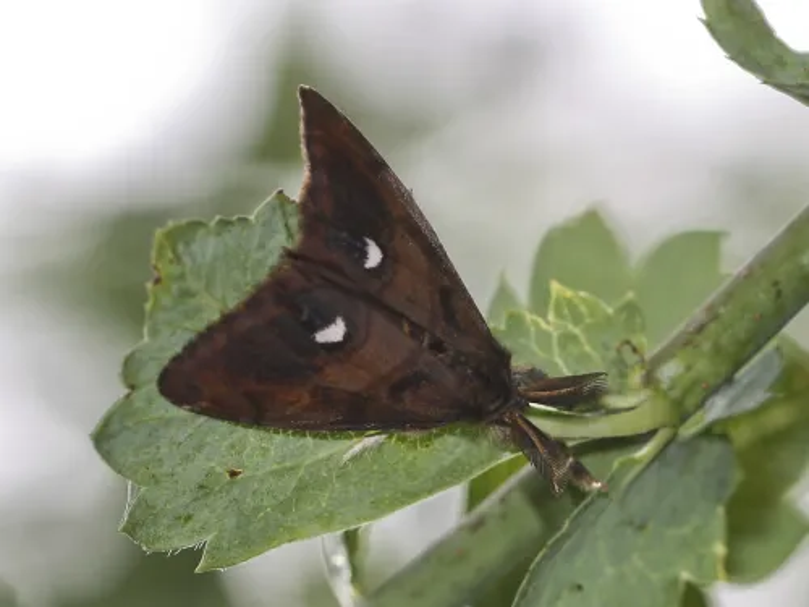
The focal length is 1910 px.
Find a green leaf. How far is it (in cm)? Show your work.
Position in the image: (259, 457)
Endpoints: (149, 301), (334, 528)
Size in pixels = sqrt((334 - 149)^2 + (528 - 301)^2) = 293 px
Real size: about 1.3 cm
Distance = focal length * real size / size in pixels = 1910 * 1.3 / 293 = 8.5 cm
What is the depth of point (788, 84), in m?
0.081
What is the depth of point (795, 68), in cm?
8.2
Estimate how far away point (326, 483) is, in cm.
8.2
